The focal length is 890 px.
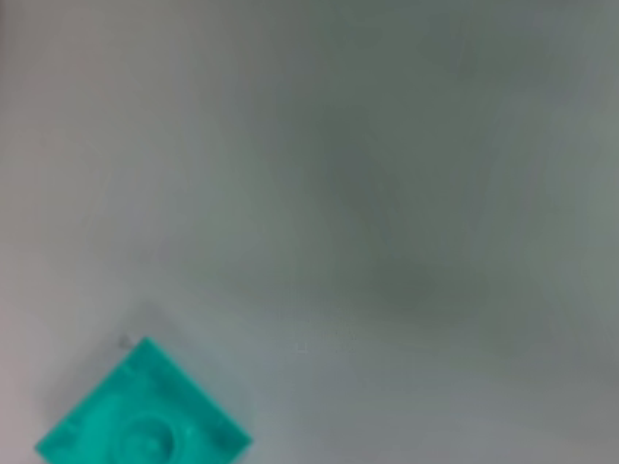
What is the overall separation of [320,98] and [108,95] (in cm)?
5.0

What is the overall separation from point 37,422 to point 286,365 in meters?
0.06

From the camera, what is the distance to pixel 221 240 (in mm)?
206

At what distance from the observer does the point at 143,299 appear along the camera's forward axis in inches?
8.00

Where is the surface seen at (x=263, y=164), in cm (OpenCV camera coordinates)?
(-1.1, -1.6, 21.0)

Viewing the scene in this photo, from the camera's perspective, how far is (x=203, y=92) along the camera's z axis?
21.4 cm

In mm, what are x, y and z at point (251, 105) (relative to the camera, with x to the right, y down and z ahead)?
(-14, -30, 213)

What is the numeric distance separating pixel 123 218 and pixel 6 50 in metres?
0.05

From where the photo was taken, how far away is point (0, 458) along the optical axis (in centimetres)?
19.6

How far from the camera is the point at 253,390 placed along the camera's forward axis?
0.649 feet

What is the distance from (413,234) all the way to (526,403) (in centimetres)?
4.6

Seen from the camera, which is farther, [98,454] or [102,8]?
[102,8]

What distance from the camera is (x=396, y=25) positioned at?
21.7 centimetres

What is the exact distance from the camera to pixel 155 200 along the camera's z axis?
0.21 metres

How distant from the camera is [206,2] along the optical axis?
219mm

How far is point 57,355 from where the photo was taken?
0.20 m

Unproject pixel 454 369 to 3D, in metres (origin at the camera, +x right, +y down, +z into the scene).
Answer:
(0.033, 0.031, 0.198)

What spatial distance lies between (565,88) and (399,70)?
4.0 centimetres

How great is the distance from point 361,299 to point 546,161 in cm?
5.5
